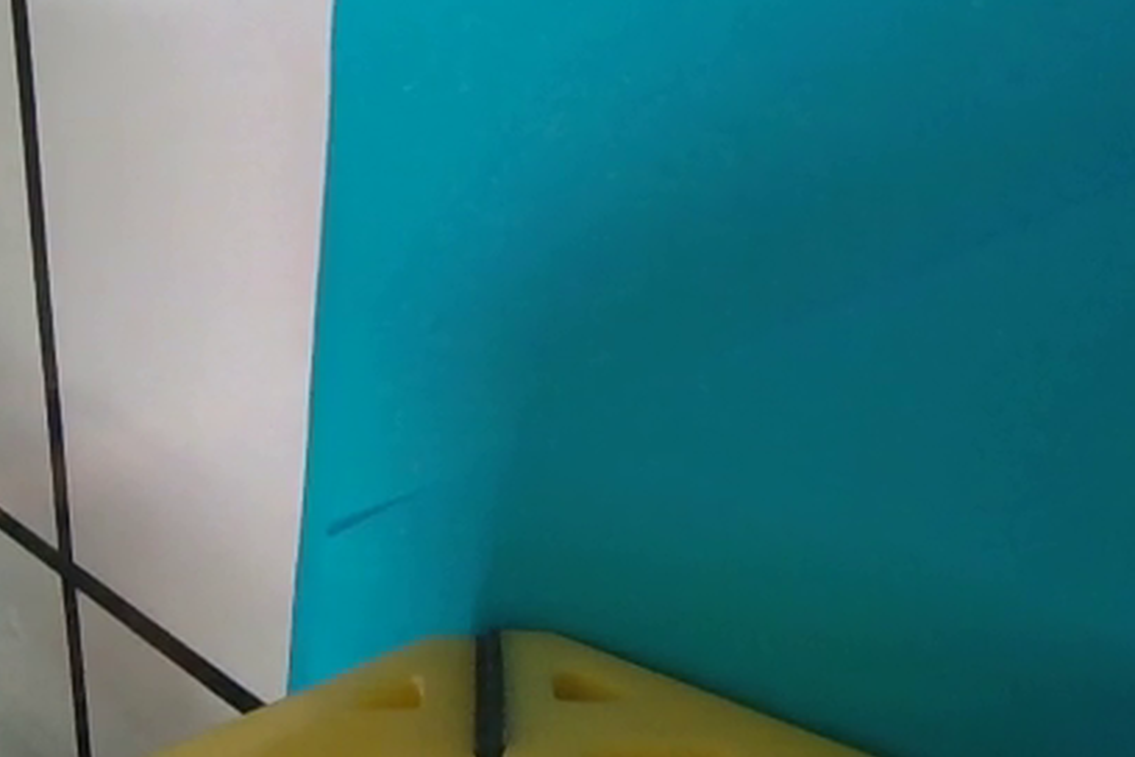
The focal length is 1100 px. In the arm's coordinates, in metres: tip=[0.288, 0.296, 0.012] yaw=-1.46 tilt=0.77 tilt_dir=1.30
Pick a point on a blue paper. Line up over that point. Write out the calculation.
Blue paper: pixel (838, 321)
Spot straight below the gripper: (504, 683)
Gap right in the image: about 0.029 m
Gap up in the image: about 0.036 m
Image right, in the arm's axes = (cos(yaw), sin(yaw)) = (cos(-1.46), sin(-1.46)) = (0.111, -0.994)
Image up, in the arm's axes = (-sin(yaw), cos(yaw)) = (0.994, 0.111)
Move = gap right * image right + gap up * image up = 0.029 * (0.111, -0.994) + 0.036 * (0.994, 0.111) = (0.039, -0.025) m
Target = tip + move = (0.288, 0.296) + (0.039, -0.025) = (0.327, 0.271) m
Distance to move = sqrt(0.039^2 + (-0.025)^2) = 0.046 m
Lined up to begin with (within 0.02 m)? 0.046 >= 0.02, so no
